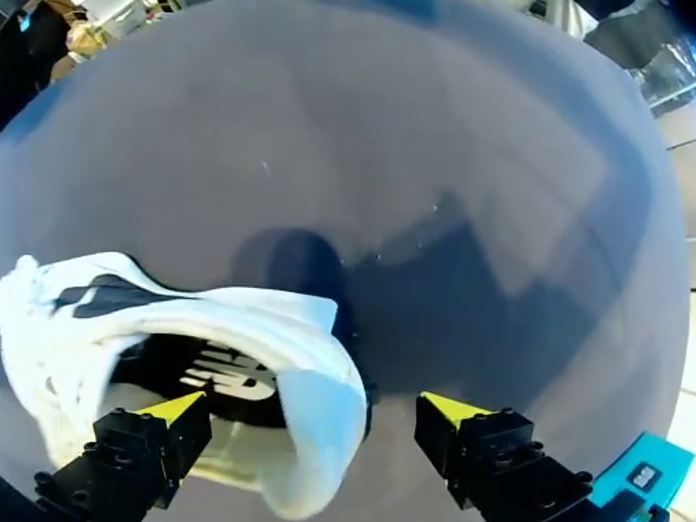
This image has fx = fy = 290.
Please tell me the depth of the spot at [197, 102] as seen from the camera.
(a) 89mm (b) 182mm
b
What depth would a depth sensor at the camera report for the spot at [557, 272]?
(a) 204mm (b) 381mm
a
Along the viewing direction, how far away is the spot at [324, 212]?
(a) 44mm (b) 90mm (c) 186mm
c
